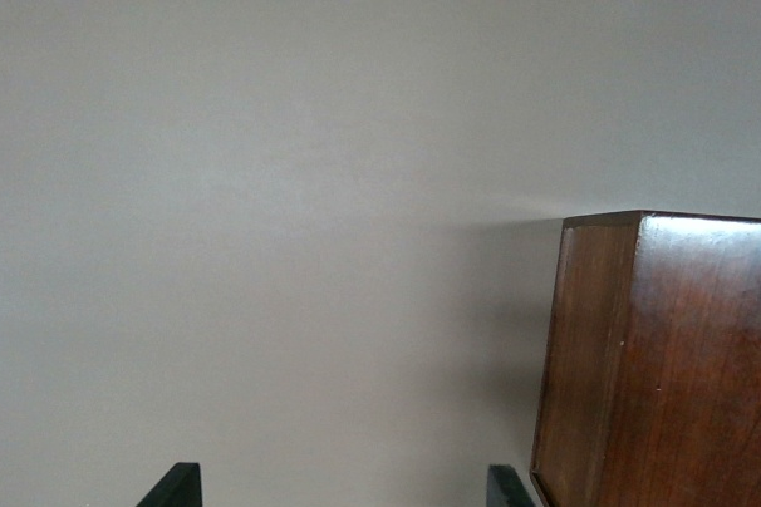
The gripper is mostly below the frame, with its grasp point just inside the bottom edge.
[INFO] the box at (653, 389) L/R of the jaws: right
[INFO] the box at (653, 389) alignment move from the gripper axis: right by 0.252 metres and down by 0.032 metres
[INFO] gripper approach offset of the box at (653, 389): 0.254 metres
